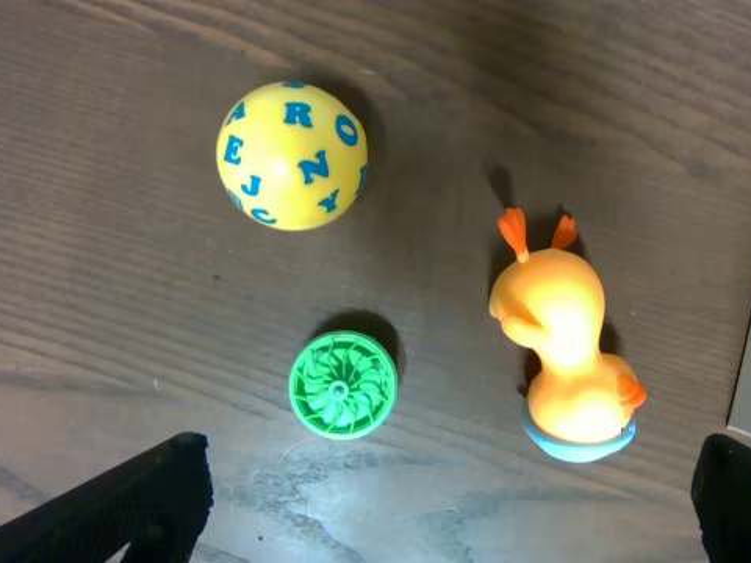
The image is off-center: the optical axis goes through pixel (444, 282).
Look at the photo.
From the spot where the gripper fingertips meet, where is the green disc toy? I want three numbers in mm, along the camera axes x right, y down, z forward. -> (-48, 13, 145)
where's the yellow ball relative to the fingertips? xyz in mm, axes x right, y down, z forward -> (-60, -87, 108)
